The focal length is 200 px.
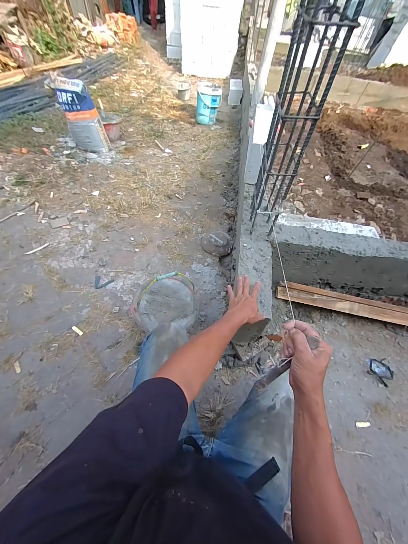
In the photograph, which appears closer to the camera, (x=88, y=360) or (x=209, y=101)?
(x=88, y=360)

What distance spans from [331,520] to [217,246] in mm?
1106

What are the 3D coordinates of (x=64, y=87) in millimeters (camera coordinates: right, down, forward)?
(-1035, -1365, 1504)

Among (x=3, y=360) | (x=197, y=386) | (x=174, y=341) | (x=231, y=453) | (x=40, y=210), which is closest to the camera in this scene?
(x=197, y=386)

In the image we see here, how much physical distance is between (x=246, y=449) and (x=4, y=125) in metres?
2.97

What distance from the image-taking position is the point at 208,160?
6.466 ft

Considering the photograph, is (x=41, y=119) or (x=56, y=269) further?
(x=41, y=119)

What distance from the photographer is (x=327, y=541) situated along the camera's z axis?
0.28 m

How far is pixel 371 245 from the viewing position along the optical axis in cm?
87.4

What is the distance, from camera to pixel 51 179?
60.22 inches

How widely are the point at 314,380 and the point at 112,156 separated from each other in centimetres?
218.7

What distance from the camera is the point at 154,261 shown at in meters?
1.20

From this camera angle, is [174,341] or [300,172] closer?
[174,341]

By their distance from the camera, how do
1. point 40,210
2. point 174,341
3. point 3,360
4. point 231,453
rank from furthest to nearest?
point 40,210 → point 3,360 → point 174,341 → point 231,453

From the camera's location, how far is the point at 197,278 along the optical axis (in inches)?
45.72

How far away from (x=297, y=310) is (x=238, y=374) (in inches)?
18.58

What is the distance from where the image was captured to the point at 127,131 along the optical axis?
213.3 centimetres

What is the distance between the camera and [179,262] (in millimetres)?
1221

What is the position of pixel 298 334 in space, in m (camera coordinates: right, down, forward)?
(0.172, 0.114, 0.369)

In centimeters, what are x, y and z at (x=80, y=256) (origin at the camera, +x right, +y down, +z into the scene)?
(-70.3, -8.6, 115.1)

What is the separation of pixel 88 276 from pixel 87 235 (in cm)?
32.4

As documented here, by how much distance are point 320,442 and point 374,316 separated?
0.93m

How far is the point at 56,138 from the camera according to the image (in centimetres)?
189.3
